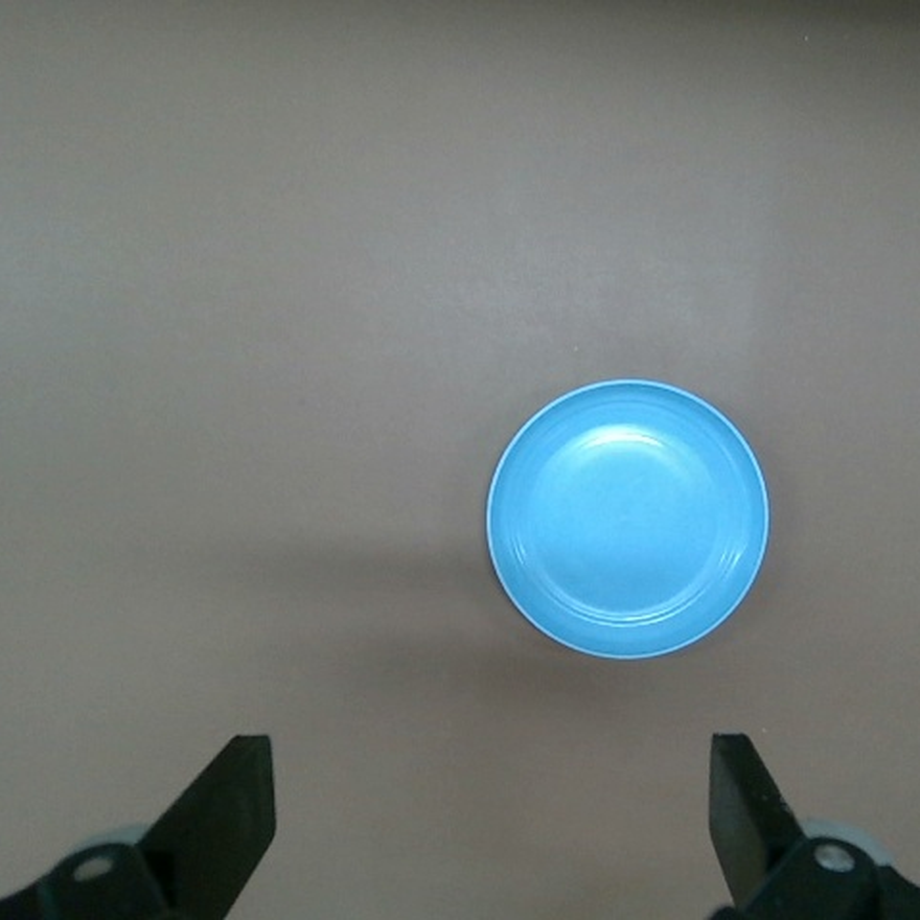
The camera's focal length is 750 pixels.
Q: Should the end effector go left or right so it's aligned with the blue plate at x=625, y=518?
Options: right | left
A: right
